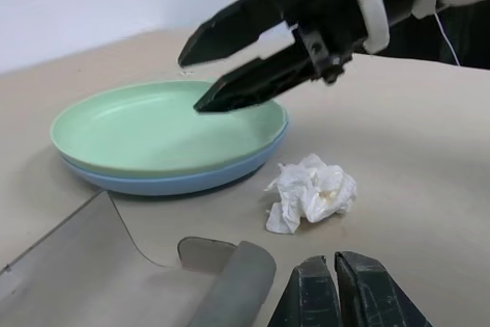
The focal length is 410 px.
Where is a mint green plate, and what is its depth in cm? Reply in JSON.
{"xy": [182, 140], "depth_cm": 35.5}
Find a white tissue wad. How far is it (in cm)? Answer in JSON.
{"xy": [314, 190], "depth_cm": 25.7}
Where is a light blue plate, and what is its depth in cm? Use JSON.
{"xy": [188, 184], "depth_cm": 28.2}
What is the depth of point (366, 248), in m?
0.244
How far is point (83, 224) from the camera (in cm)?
20.2
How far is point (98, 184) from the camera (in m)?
0.288
